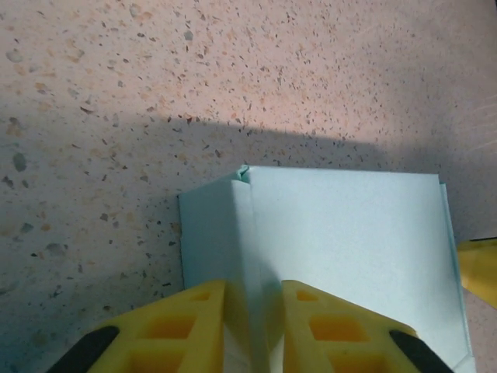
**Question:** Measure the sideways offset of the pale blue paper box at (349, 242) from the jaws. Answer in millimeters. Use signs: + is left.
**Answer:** -37

